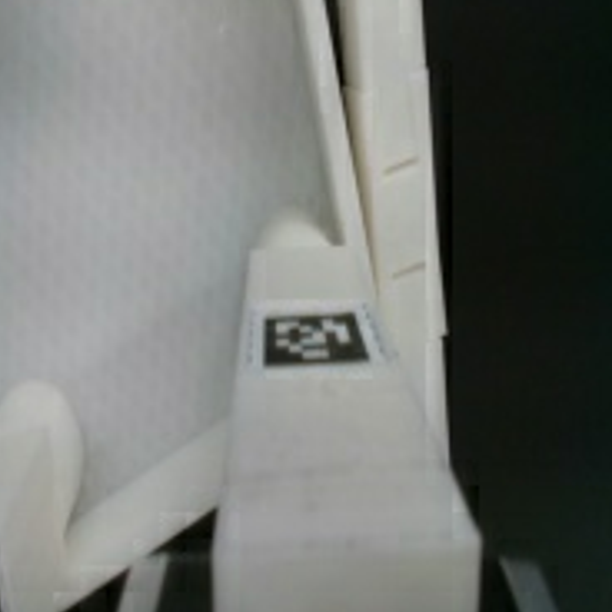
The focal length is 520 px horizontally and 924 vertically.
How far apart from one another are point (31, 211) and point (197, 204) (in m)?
0.06

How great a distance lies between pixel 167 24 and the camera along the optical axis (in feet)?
0.59

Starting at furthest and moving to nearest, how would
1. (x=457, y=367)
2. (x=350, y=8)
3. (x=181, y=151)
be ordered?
(x=457, y=367), (x=181, y=151), (x=350, y=8)

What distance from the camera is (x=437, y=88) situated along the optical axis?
196 millimetres

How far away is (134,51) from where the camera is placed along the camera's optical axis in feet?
0.59

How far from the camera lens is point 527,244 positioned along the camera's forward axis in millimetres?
211

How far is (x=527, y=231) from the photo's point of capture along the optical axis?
0.21 m

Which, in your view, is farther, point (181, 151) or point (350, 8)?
point (181, 151)

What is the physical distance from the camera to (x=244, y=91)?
0.19 m

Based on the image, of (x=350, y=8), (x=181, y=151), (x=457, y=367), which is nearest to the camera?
(x=350, y=8)

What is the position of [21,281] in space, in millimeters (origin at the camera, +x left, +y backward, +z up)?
(102, -187, 5)

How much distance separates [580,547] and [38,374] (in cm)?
23.0

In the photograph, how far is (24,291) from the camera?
188mm

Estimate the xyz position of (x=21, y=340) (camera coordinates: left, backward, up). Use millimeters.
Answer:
(104, -190, -7)

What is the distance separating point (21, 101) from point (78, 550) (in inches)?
3.56

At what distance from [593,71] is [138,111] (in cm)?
17.0

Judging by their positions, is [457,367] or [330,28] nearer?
[330,28]

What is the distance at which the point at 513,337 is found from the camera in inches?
8.52

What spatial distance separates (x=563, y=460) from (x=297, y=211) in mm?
132

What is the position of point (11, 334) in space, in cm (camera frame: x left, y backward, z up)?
(10.7, -19.0, -0.6)

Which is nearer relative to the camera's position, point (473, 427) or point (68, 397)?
point (68, 397)

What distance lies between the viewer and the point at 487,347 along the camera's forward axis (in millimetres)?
215

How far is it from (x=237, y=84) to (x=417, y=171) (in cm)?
6.5
